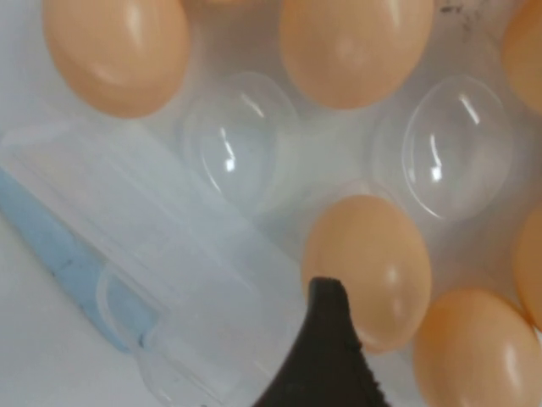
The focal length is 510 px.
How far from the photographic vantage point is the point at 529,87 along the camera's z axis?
14.8 cm

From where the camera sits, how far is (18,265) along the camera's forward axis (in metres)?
0.235

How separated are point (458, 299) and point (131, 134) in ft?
0.440

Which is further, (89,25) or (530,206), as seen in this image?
(530,206)

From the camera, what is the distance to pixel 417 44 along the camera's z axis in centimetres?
14.5

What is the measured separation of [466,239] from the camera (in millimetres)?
193

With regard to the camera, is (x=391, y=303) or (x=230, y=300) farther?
(x=230, y=300)

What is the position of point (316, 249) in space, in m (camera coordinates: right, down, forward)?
(0.014, 0.014, 0.171)

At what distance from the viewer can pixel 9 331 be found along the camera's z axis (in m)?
0.244

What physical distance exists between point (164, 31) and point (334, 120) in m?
0.067

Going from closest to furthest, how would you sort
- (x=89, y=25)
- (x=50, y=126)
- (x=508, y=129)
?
1. (x=89, y=25)
2. (x=508, y=129)
3. (x=50, y=126)

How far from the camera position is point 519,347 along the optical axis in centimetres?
16.4

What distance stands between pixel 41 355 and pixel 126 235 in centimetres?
7.7

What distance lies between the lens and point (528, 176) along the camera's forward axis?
184mm

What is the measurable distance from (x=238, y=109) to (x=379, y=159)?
55 mm

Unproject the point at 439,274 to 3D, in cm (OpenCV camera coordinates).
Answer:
(6.4, 2.5, 19.8)

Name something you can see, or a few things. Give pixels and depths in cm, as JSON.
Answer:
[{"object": "egg", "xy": [370, 264], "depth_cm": 16.1}]

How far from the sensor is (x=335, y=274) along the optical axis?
6.39 inches
